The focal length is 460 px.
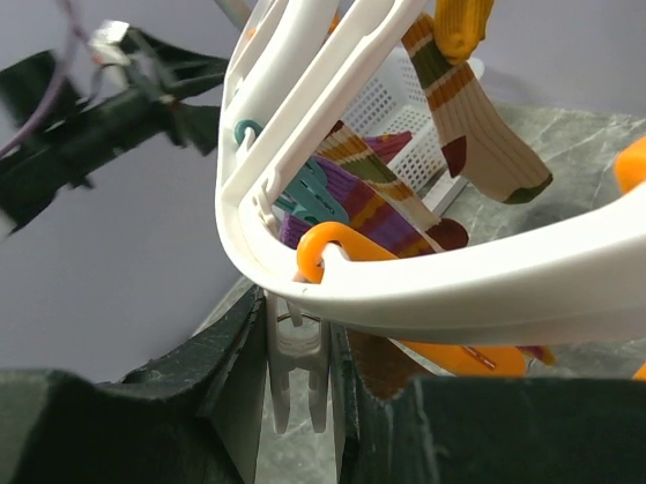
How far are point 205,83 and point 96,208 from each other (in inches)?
14.22

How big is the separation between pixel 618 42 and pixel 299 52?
0.485m

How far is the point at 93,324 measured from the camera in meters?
0.765

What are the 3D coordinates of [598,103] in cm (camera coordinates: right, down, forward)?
(35.5, -17.9, 58.4)

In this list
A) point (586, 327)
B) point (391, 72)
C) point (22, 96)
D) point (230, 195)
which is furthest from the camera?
point (391, 72)

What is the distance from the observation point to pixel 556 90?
618 mm

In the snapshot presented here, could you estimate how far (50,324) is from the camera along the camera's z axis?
72.6cm

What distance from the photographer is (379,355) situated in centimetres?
8.8

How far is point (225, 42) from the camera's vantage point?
734mm

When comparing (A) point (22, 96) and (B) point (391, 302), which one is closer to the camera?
(B) point (391, 302)

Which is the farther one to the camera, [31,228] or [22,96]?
[31,228]

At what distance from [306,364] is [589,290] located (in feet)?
0.279

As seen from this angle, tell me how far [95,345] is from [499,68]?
79.4 cm

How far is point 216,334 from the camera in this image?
98mm

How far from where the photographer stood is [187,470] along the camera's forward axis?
0.062m

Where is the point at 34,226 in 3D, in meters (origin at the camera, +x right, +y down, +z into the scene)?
(-0.433, -0.022, 0.668)

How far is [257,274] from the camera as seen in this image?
0.370ft

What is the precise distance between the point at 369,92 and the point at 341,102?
71.1cm

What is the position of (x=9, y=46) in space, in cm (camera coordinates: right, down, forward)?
(-41.2, -25.7, 58.2)

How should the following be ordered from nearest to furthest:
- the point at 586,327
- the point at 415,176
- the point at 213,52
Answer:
1. the point at 586,327
2. the point at 415,176
3. the point at 213,52

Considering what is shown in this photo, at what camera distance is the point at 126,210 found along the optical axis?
0.735 metres

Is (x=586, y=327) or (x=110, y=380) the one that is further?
(x=110, y=380)

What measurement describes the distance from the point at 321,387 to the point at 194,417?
8.0 centimetres
